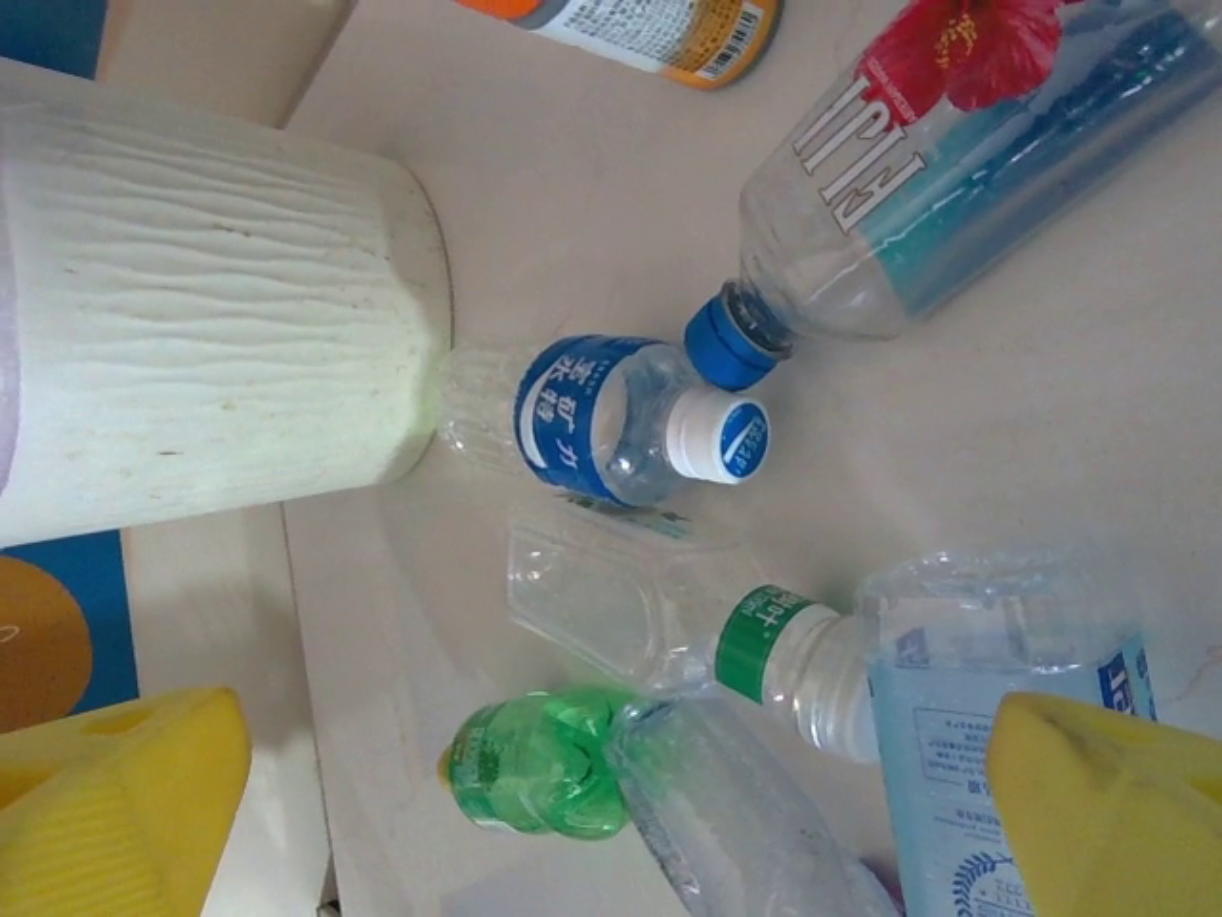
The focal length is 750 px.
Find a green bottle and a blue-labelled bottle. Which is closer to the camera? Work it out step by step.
Green bottle: at (524, 768), depth ~ 31.5 cm
Blue-labelled bottle: at (986, 113), depth ~ 16.2 cm
Comparison: 16.2 < 31.5
Answer: blue-labelled bottle
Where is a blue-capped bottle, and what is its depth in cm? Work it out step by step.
Position in the image: (613, 419)
Opposite edges: (599, 500), (610, 338)
Apparent size = sqrt((610 - 599)**2 + (500 - 338)**2) = 162 px
Real size ~ 5.8 cm
Distance from the camera = focal length * real size / apparent size = 750 * 5.8 / 162 = 26.9 cm
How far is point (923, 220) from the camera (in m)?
0.179
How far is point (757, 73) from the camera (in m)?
0.267
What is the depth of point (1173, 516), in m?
0.184
